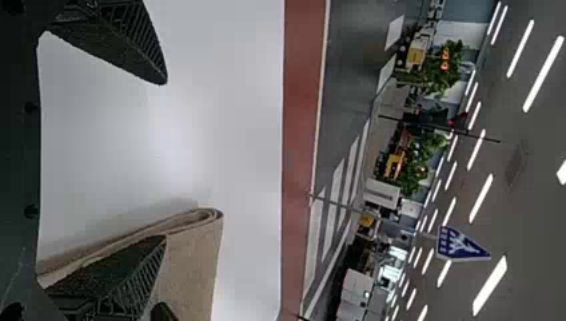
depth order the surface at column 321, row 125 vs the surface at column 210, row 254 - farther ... The surface at column 321, row 125
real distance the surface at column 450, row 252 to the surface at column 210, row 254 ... 3.2 m
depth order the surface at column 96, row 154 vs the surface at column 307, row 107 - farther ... The surface at column 307, row 107
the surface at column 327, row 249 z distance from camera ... 5.8 m
